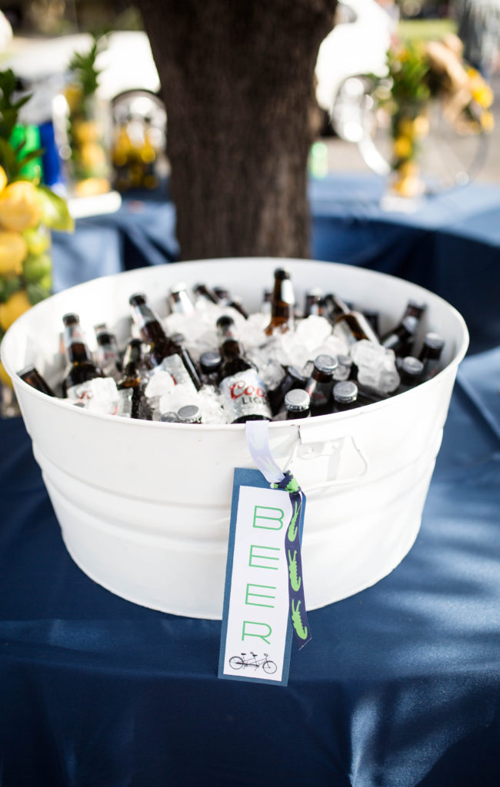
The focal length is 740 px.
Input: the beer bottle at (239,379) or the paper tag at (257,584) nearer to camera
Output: the paper tag
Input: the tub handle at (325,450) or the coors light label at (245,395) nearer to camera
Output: the tub handle
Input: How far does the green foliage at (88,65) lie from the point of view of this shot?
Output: 210.6 cm
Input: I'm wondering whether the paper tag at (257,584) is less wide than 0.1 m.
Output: yes
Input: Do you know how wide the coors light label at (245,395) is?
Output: 6.7 cm
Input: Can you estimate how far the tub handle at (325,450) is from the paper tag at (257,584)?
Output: 15.6 cm
